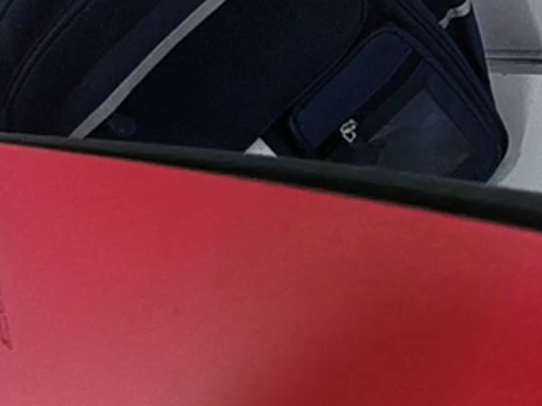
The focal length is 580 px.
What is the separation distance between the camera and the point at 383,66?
1.335 ft

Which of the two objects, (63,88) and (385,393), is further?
(63,88)

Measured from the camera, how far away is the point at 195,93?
1.197 ft

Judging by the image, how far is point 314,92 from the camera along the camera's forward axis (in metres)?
0.404

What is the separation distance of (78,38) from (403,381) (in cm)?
30.0

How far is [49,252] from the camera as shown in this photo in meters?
0.127

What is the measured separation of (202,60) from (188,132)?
5.1 cm

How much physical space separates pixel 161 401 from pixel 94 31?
0.260m

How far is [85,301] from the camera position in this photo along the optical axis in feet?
0.392

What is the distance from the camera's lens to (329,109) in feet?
1.353

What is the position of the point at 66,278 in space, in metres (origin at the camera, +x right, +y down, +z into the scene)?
(-0.045, 0.016, 0.123)

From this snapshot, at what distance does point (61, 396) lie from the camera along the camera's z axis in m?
0.143

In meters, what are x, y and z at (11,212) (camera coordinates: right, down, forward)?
(-0.066, 0.001, 0.139)

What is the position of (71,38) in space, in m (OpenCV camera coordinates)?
(-0.114, -0.095, 0.314)

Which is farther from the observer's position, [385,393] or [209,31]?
[209,31]

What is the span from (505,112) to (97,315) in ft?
1.634

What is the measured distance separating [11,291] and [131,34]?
0.207 metres

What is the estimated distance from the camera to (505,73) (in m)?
0.560

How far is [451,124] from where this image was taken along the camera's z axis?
0.447 m

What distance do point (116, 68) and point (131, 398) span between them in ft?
0.813
